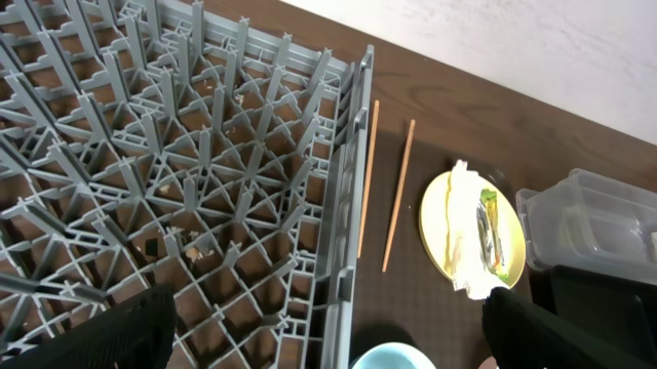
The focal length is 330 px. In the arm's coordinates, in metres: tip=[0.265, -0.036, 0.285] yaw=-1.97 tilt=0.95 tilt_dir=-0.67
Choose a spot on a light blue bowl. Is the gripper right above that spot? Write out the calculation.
Light blue bowl: pixel (404, 353)
Spot straight below the gripper: (227, 330)
Error right in the picture ≈ 0.183 m
Error up in the picture ≈ -0.019 m
Picture right, in the arm's axes = (cos(yaw), sin(yaw)) = (cos(-1.97), sin(-1.97)) = (-0.389, -0.921)
Picture up, in the arm's axes = (-sin(yaw), cos(yaw)) = (0.921, -0.389)
Move = error right · picture right + error up · picture up = 0.183 · (-0.389, -0.921) + (-0.019) · (0.921, -0.389) = (-0.089, -0.161) m
New position = tip + move = (0.265, -0.036) + (-0.089, -0.161) = (0.176, -0.197) m
Length of the move = √((-0.089)² + (-0.161)²) = 0.184 m
Lined up (within 0.02 m)? 0.184 ≥ 0.02, so no
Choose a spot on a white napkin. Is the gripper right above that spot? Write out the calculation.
White napkin: pixel (475, 280)
Spot straight below the gripper: (227, 330)
Error right in the picture ≈ 0.298 m
Error up in the picture ≈ 0.065 m
Picture right, in the arm's axes = (cos(yaw), sin(yaw)) = (cos(-1.97), sin(-1.97)) = (-0.389, -0.921)
Picture up, in the arm's axes = (-sin(yaw), cos(yaw)) = (0.921, -0.389)
Move = error right · picture right + error up · picture up = 0.298 · (-0.389, -0.921) + 0.065 · (0.921, -0.389) = (-0.056, -0.300) m
New position = tip + move = (0.265, -0.036) + (-0.056, -0.300) = (0.209, -0.336) m
Length of the move = √((-0.056)² + (-0.300)²) = 0.305 m
Lined up (within 0.02 m)? 0.305 ≥ 0.02, so no
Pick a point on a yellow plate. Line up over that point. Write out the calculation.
Yellow plate: pixel (434, 201)
Spot straight below the gripper: (227, 330)
Error right in the picture ≈ 0.270 m
Error up in the picture ≈ 0.182 m
Picture right, in the arm's axes = (cos(yaw), sin(yaw)) = (cos(-1.97), sin(-1.97)) = (-0.389, -0.921)
Picture up, in the arm's axes = (-sin(yaw), cos(yaw)) = (0.921, -0.389)
Move = error right · picture right + error up · picture up = 0.270 · (-0.389, -0.921) + 0.182 · (0.921, -0.389) = (0.063, -0.319) m
New position = tip + move = (0.265, -0.036) + (0.063, -0.319) = (0.328, -0.355) m
Length of the move = √(0.063² + (-0.319)²) = 0.325 m
Lined up already (within 0.02 m)? 0.325 ≥ 0.02, so no
